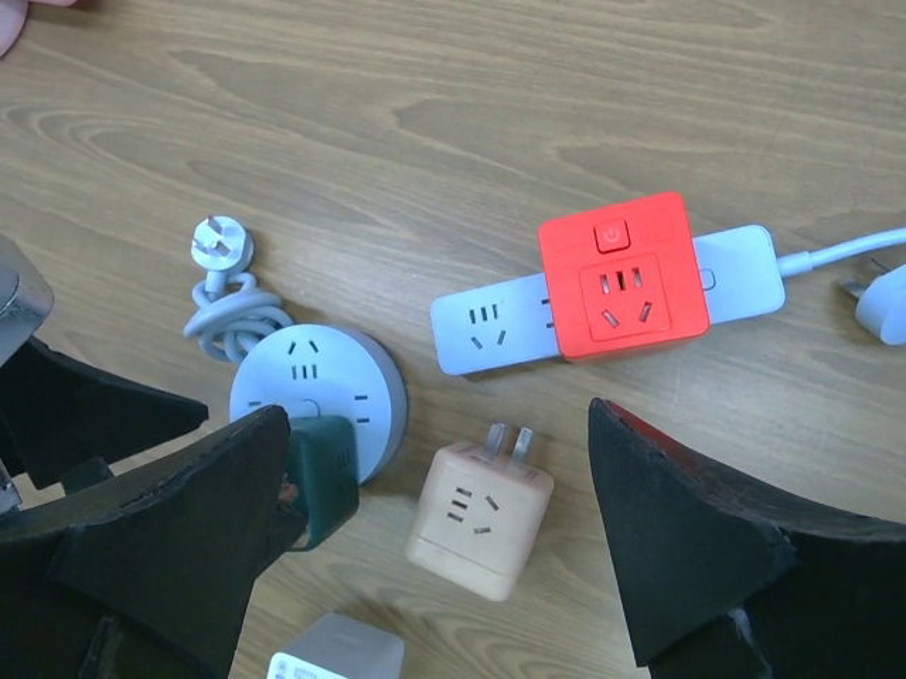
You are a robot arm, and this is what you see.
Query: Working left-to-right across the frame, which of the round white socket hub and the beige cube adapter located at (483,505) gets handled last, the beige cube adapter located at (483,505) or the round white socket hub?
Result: the beige cube adapter
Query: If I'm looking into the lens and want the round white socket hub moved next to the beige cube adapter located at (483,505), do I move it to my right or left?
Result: left
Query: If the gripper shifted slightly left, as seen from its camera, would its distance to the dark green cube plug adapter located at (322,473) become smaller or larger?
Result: smaller
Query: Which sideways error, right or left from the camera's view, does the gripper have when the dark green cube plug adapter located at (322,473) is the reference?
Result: right
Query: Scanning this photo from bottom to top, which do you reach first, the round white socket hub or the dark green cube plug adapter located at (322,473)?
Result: the dark green cube plug adapter
